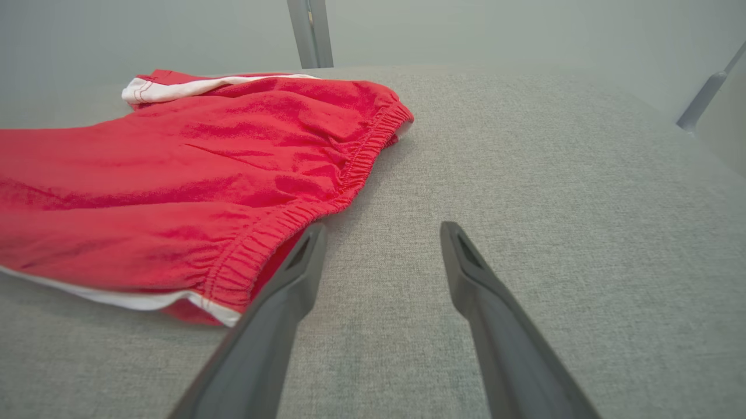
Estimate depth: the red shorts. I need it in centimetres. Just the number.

16.3

